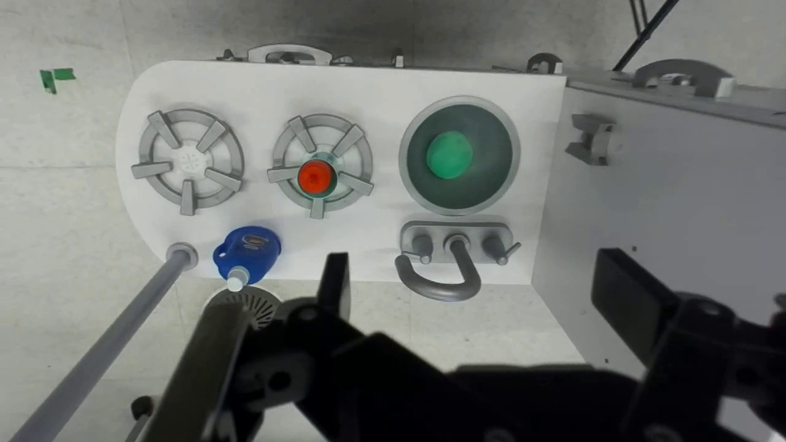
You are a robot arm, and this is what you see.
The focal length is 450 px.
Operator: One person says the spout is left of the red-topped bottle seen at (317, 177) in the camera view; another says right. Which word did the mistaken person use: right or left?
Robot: Left
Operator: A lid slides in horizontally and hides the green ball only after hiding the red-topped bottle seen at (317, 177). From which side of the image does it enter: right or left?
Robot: Left
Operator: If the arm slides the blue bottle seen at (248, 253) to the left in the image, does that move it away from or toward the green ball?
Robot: Away from
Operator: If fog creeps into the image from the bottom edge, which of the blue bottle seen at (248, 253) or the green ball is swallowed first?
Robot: The blue bottle
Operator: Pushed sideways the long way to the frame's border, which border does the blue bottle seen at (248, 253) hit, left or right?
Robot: Right
